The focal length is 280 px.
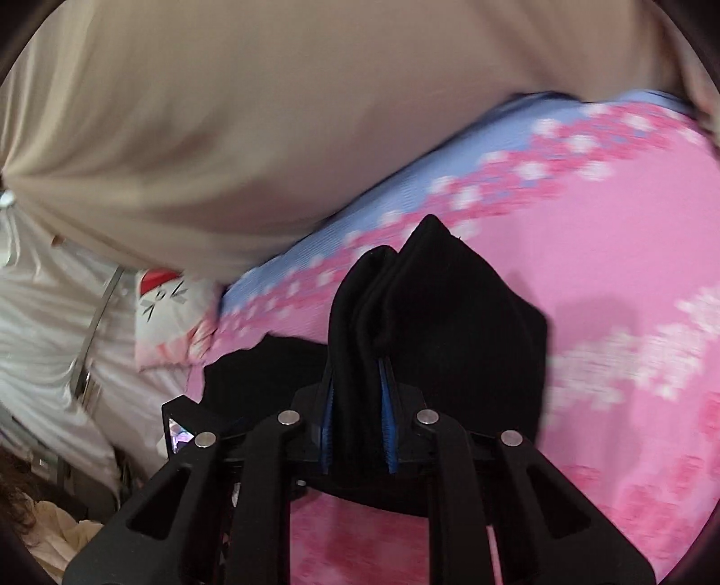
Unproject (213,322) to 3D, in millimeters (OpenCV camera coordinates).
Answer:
(-495, 102, 849)

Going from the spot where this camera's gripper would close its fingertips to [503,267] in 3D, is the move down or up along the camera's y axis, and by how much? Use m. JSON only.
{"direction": "up", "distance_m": 0.062}

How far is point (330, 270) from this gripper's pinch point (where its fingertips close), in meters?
0.380

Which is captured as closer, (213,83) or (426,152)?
(213,83)

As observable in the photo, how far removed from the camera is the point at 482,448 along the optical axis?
68 millimetres

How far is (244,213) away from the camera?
47.4 centimetres

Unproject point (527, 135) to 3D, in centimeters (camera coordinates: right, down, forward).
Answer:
(23.3, -21.8, 28.7)

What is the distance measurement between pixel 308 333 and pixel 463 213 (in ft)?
0.987

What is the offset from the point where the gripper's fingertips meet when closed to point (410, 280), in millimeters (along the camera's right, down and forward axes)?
(25, -43, 12)

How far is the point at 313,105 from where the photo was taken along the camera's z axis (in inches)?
10.96

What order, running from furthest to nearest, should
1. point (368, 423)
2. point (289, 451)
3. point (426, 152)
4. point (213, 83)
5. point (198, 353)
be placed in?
point (198, 353), point (426, 152), point (213, 83), point (368, 423), point (289, 451)

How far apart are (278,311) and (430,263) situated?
47.6cm

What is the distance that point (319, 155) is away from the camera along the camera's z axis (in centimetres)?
35.3

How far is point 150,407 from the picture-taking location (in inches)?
30.37

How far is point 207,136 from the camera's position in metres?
0.305

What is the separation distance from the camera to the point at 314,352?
40.6cm

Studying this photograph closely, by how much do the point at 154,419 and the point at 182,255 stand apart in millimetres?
660

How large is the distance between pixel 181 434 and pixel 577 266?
1.230 ft

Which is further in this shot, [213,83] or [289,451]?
[213,83]

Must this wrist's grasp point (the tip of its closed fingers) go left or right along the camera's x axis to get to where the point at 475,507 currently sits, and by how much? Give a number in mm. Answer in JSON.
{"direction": "right", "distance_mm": 24}

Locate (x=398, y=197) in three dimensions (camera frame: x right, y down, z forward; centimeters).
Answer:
(6.4, -15.7, 43.9)

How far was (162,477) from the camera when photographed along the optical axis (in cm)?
4.7

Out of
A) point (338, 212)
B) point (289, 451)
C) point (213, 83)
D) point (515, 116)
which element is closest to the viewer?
point (289, 451)

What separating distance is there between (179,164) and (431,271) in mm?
427

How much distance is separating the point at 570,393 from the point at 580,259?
0.124 m

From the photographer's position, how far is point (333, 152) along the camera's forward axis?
0.352 meters

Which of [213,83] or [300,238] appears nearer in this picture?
[213,83]
